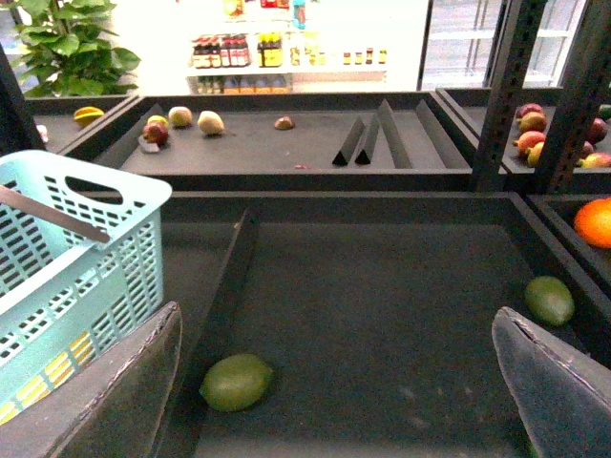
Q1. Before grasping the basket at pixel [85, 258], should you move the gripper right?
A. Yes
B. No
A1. B

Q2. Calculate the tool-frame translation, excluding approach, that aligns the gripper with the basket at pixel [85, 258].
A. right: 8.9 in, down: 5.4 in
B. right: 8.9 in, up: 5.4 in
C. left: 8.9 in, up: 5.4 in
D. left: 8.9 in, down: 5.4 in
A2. D

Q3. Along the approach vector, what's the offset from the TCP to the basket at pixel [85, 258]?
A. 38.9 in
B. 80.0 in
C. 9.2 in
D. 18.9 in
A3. C

